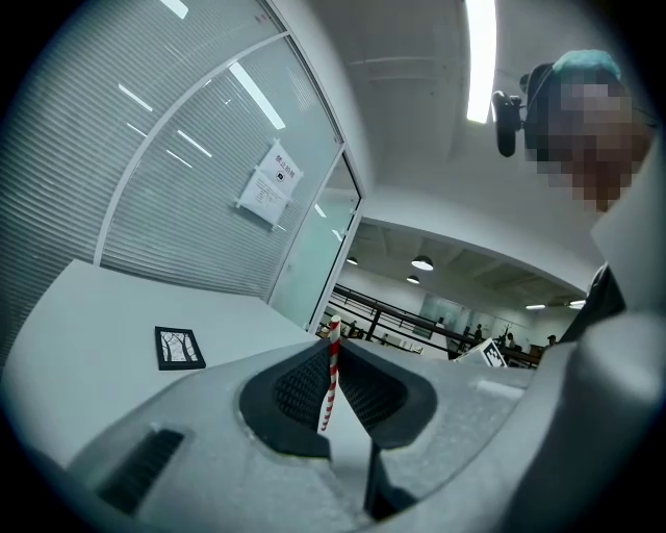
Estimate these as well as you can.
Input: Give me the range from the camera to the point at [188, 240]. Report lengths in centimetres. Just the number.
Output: 60.2
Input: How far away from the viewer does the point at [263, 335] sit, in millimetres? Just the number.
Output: 578
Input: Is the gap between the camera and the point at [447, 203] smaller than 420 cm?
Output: Yep
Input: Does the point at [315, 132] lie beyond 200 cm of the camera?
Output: Nope
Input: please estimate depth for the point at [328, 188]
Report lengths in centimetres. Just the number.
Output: 153.0
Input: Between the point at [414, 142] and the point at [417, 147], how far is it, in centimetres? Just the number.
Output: 11.0
